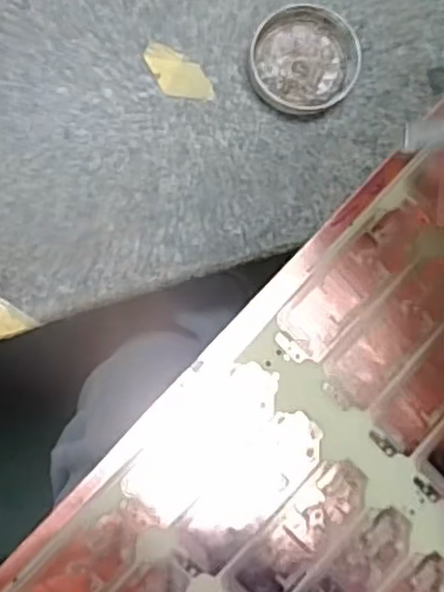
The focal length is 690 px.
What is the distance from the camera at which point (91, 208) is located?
13.96 inches

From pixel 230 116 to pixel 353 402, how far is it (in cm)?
16.1

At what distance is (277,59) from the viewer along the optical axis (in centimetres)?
36.9

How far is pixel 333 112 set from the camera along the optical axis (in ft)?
1.237

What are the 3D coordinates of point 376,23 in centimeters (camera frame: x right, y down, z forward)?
(8.5, -15.1, 37.9)

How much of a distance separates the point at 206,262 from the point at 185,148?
62 millimetres

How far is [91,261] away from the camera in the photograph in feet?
1.162

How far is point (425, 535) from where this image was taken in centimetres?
33.2

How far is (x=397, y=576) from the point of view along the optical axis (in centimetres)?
32.9

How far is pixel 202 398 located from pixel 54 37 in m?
0.206

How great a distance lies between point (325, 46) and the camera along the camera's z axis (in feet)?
1.220

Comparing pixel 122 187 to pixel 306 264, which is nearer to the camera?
pixel 306 264

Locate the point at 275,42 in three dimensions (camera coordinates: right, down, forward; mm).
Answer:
(29, -139, 369)

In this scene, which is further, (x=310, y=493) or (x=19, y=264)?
(x=19, y=264)

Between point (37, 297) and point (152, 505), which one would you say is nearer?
point (152, 505)

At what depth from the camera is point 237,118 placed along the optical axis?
37.0cm

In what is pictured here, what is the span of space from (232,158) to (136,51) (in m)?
0.078

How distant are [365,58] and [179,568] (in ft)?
0.894

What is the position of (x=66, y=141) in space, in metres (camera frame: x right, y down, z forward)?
(-0.082, -0.082, 0.352)

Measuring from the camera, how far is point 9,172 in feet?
1.138

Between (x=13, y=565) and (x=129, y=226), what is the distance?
6.53 inches
